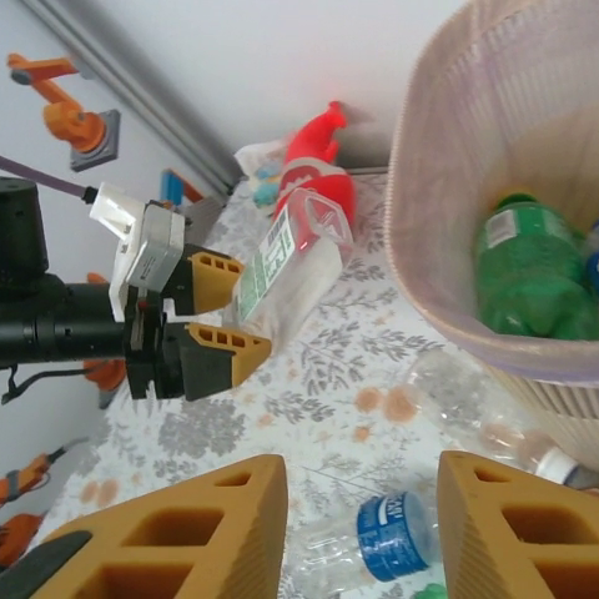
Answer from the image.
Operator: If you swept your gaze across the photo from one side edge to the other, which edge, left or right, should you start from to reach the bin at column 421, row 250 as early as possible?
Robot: Right.
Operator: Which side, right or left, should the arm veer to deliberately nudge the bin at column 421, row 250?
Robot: Right.
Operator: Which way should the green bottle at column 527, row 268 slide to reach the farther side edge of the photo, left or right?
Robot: Left.
